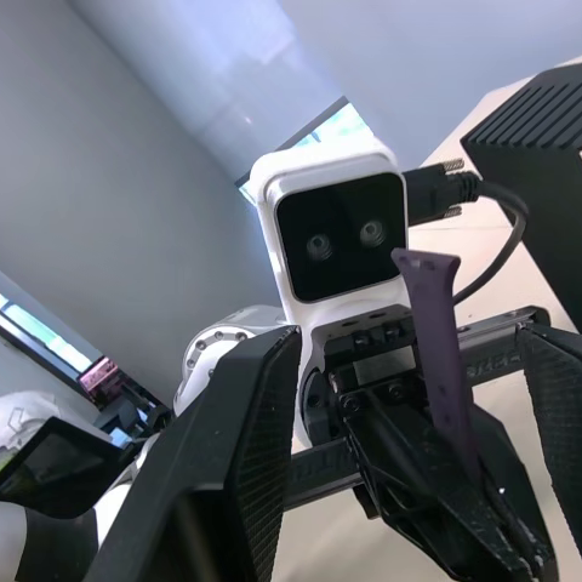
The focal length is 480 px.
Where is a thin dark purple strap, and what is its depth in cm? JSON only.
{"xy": [428, 273], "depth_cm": 9.0}
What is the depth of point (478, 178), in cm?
17.0
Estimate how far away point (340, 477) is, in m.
0.140
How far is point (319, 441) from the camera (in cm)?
15.1
